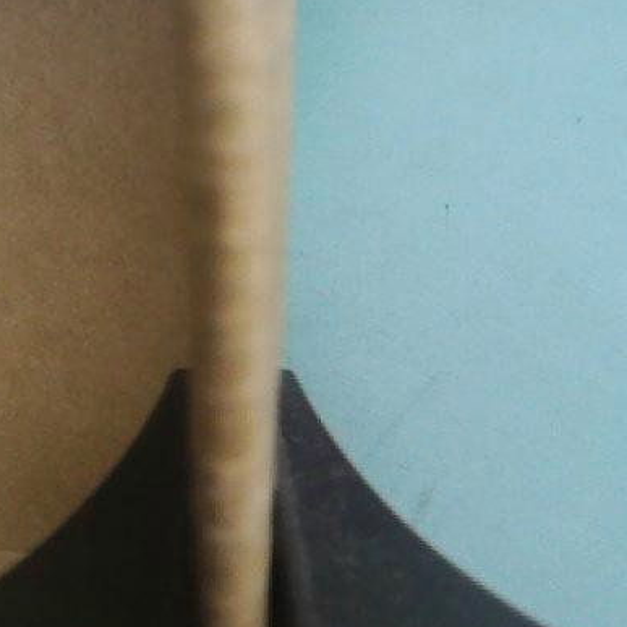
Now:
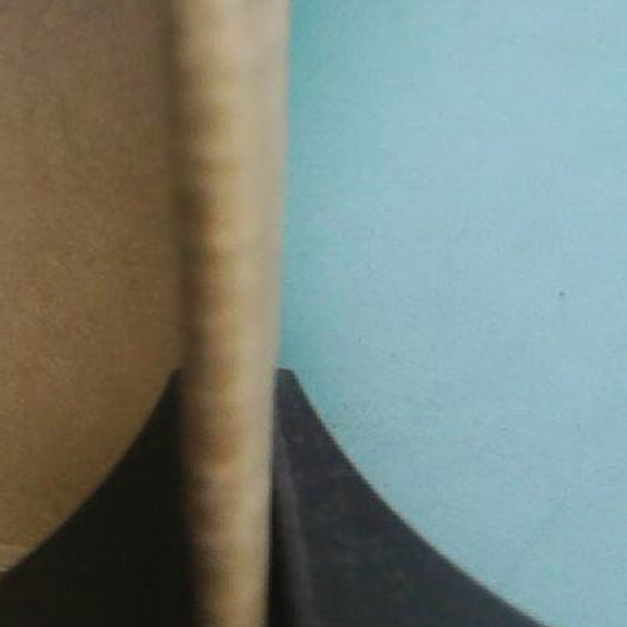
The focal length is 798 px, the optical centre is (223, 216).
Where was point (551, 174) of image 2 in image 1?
[449, 97]
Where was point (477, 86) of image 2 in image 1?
[390, 19]
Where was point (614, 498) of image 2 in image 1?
[482, 367]
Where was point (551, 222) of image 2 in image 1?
[446, 138]
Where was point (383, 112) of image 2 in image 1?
[307, 38]
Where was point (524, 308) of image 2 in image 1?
[417, 210]
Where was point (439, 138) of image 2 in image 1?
[355, 63]
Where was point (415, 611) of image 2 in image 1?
on the gripper
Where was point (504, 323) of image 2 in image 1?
[400, 222]
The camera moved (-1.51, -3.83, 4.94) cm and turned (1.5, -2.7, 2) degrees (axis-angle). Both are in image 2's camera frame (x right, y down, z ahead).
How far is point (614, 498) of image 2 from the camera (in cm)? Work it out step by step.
Match in image 1: (482, 367)
Lens distortion: small
Corrected for the turn = (482, 367) rotated by (-1.5, 2.7, -2) degrees = (531, 381)
Parallax in y = 381 − 498 = -117 px
Pixels from centre = 381 − 216 = 165 px
Depth = (focal length × move down − pixels from centre × move ahead) / parallax = (798 × (-3.83) − 165 × 4.94) / (-117) = (-3056.34 − 815.1) / (-117) = -3871.44 / (-117) = 33.1 cm
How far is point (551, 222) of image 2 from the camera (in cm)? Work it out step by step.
Match in image 1: (446, 138)
Lens distortion: small
Corrected for the turn = (446, 138) rotated by (-1.5, 2.7, -2) degrees = (484, 150)
Parallax in y = 150 − 222 = -72 px
Pixels from centre = 150 − 216 = -66 px
Depth = (focal length × move down − pixels from centre × move ahead) / parallax = (798 × (-3.83) − (-66) × 4.94) / (-72) = (-3056.34 − (-326.04)) / (-72) = -2730.3 / (-72) = 37.9 cm
